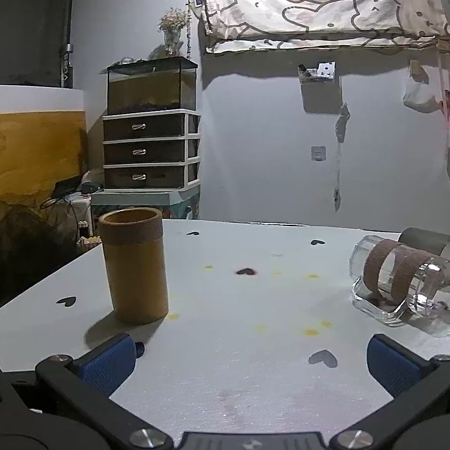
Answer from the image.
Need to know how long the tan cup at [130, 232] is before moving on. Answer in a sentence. It's 133mm long.
